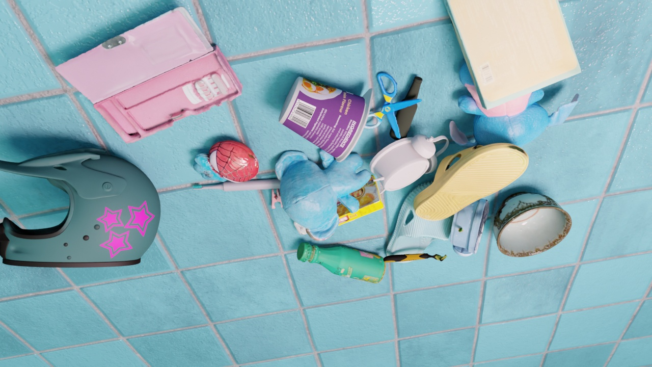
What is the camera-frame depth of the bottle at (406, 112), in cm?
83.6
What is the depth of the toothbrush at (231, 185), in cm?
93.3
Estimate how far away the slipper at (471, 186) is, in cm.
87.8
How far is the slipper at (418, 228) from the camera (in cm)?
103.9
